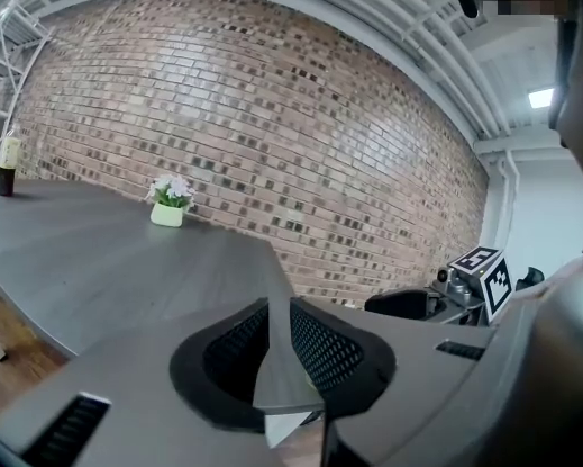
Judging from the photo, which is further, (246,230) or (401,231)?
(401,231)

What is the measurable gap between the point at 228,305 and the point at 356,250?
3.226ft

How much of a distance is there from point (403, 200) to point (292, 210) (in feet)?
2.925

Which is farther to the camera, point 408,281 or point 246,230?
point 408,281

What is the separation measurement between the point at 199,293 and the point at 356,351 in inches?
13.53

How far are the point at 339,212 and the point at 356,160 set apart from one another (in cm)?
34.9

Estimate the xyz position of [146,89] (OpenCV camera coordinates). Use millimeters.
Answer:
(-811, -772, 547)

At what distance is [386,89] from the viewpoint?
91.2 cm

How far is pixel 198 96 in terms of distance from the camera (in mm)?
649

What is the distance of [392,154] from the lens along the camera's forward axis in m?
1.040

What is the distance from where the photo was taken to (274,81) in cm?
72.9

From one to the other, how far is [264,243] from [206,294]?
54.8 centimetres

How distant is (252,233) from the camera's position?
90.9 centimetres

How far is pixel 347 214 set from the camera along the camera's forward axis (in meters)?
1.039

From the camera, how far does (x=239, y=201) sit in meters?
0.852

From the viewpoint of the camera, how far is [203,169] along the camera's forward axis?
0.762m

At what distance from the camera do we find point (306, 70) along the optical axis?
75.0cm

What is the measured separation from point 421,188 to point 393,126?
1.858ft

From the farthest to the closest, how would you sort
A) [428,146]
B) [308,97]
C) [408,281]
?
1. [408,281]
2. [428,146]
3. [308,97]

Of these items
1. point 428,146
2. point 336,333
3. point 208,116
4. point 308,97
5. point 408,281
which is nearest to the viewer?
point 336,333

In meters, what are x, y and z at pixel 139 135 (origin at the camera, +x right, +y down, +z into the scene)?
(-0.813, -0.497, 0.616)

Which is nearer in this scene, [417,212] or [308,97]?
[308,97]

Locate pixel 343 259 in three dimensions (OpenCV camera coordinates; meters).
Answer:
(0.341, 0.175, 1.110)
